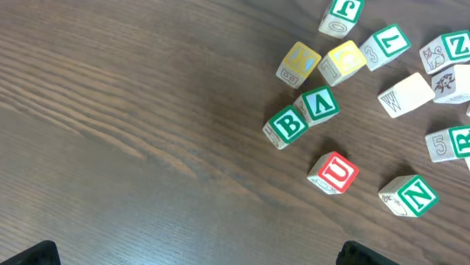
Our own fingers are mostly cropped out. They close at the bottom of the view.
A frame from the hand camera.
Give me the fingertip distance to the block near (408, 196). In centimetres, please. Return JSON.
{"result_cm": 26.1}

